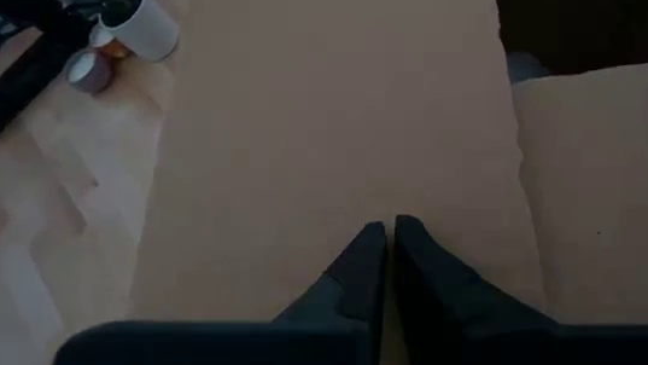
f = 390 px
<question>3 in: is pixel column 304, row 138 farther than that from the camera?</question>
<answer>yes</answer>
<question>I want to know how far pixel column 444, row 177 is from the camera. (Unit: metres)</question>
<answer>0.112 m</answer>
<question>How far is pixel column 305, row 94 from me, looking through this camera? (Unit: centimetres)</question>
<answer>13.5 cm</answer>
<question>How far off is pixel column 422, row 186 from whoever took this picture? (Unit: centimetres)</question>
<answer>11.3 cm</answer>
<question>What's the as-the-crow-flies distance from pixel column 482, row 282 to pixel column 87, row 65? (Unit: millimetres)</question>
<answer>671 mm</answer>
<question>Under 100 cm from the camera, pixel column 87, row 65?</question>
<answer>yes</answer>
